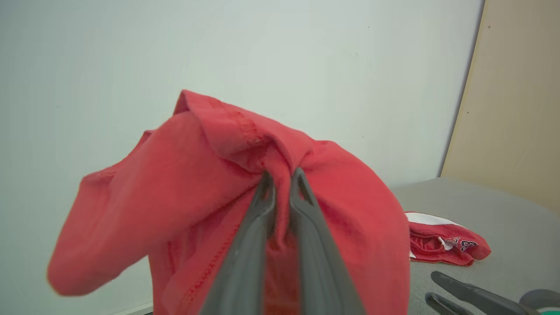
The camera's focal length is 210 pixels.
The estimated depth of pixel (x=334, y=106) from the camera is 75 cm.
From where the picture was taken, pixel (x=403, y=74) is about 88 cm away.
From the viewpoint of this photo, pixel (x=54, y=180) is 42 cm away.
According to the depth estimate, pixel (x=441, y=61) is 98 cm from the camera.
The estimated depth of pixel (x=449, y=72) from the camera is 106 cm.
